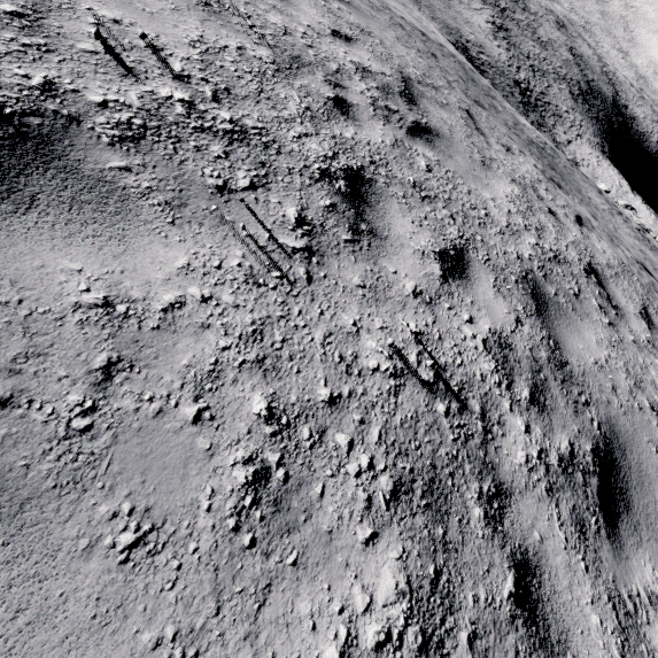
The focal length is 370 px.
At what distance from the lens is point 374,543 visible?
1.50 metres

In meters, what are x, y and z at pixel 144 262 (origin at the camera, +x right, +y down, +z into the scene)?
(-0.82, -0.29, 1.59)

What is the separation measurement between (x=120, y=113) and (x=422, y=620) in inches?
111

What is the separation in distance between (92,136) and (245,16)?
9.40 feet

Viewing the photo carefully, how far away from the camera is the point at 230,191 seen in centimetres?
213

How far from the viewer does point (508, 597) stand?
1701 millimetres

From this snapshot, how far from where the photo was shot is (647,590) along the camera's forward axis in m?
2.24

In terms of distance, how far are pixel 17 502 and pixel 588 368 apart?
4100 mm

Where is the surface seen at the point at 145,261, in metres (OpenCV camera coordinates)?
(-0.82, -0.30, 1.60)

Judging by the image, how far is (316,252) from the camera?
7.45ft

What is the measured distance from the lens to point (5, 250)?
4.30ft

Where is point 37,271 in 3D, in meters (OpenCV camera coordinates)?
(-1.09, -0.21, 1.33)

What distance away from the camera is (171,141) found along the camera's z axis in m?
2.08

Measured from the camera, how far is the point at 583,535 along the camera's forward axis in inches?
86.9

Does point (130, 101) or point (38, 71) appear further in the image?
point (130, 101)

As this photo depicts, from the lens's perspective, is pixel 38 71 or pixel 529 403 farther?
pixel 529 403

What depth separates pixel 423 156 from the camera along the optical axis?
4148 millimetres

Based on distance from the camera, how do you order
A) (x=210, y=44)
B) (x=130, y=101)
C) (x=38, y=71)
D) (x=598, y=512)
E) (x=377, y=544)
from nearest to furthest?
(x=377, y=544), (x=38, y=71), (x=130, y=101), (x=598, y=512), (x=210, y=44)

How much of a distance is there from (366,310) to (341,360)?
45 cm

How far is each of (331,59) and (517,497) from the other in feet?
15.8

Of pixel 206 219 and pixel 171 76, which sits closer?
pixel 206 219

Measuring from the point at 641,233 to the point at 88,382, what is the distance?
22032mm

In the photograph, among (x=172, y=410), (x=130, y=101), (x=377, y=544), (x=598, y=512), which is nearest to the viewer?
(x=172, y=410)
